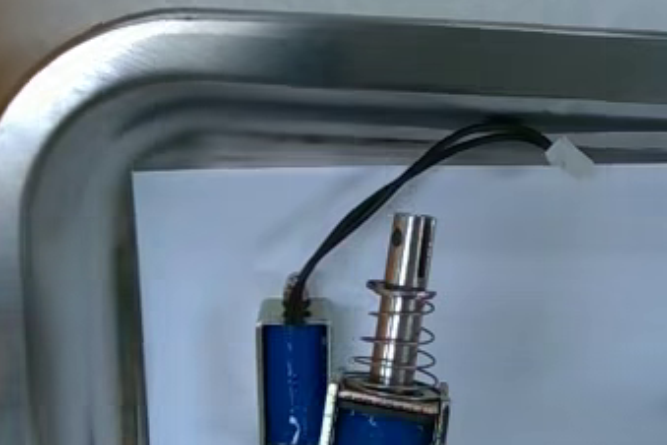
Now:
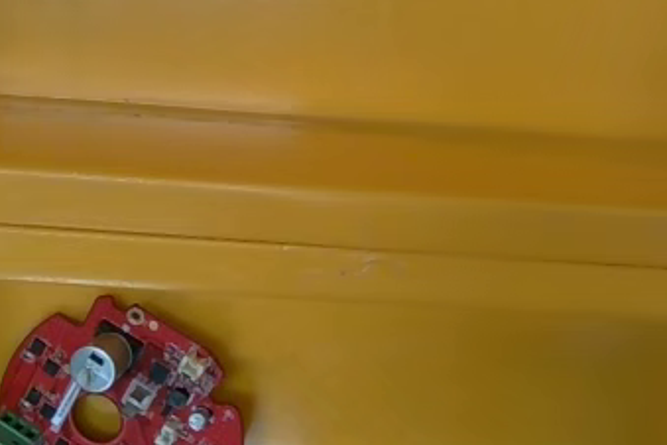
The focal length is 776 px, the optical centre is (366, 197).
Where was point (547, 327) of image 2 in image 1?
out of view
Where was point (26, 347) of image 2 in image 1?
out of view
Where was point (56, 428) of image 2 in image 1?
out of view
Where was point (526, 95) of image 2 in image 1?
out of view
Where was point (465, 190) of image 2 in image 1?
out of view
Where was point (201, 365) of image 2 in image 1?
out of view
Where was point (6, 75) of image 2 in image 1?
out of view
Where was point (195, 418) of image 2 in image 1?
out of view
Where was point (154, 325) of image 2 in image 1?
out of view
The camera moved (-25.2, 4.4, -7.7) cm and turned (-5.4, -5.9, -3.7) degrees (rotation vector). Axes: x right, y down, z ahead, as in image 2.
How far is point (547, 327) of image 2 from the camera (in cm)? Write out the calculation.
Same point in image 1: out of view, so can't triangulate
Depth by eye ≈ 27.1 cm
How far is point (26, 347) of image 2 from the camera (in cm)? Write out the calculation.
Same point in image 1: out of view, so can't triangulate
Depth by eye ≈ 27.1 cm
